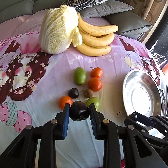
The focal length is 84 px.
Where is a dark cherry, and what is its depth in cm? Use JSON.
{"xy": [79, 110], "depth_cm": 10.5}
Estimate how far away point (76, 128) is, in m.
0.19
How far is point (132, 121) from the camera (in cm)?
12.5
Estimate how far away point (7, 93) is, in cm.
19.6
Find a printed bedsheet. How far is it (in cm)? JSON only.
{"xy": [37, 99], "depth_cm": 20.4}
